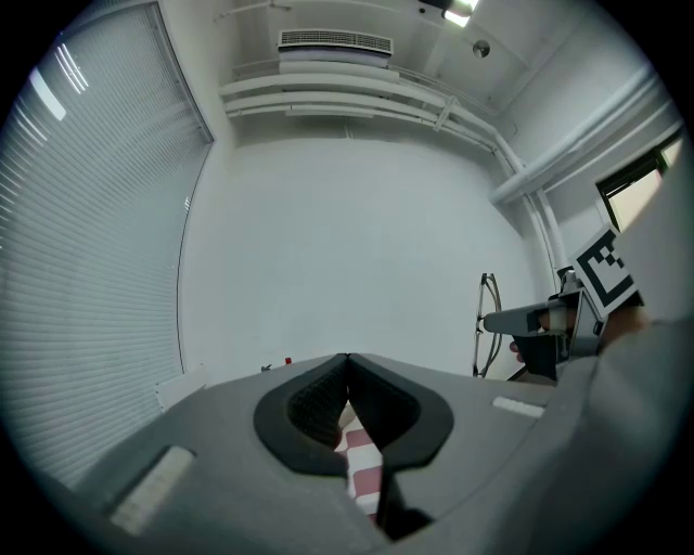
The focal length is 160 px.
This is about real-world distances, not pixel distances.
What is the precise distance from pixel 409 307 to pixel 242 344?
3.554 feet

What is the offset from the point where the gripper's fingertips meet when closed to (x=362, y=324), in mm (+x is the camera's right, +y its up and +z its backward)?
(94, -244, -867)

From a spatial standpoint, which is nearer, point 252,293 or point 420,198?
point 252,293

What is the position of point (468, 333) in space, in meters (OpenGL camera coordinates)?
(0.960, -0.448, -1.069)

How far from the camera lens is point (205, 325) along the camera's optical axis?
76.4cm

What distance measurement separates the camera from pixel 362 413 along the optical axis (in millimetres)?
85

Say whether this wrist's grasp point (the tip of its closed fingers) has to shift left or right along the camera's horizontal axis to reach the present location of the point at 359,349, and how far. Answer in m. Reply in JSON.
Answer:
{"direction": "right", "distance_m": 0.073}

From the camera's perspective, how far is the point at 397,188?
121.4 centimetres

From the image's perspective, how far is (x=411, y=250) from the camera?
1.12 m

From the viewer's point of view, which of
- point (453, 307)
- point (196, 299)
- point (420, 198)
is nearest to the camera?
point (196, 299)

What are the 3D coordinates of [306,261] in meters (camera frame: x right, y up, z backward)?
(-0.248, 0.090, -1.002)

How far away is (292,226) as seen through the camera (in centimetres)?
103.2

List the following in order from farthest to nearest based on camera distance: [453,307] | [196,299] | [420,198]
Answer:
[420,198] > [453,307] > [196,299]

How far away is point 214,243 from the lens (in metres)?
0.92

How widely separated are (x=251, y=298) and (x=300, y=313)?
0.32m

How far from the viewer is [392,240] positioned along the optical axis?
1.11 m

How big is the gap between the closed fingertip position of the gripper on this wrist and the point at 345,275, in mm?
911

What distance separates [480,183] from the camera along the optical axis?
143.9 cm

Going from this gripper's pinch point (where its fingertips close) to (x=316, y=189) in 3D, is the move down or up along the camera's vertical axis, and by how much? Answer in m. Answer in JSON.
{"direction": "up", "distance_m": 0.694}

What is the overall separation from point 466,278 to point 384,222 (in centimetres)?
80.7

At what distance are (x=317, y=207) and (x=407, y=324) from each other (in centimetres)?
100.1

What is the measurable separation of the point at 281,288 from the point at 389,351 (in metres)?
0.78

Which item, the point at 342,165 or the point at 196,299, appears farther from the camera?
the point at 342,165

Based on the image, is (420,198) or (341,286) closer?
(341,286)

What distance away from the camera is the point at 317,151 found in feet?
3.90

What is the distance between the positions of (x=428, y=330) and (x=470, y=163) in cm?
206.0

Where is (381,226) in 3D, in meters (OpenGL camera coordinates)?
(0.249, 0.358, -1.122)
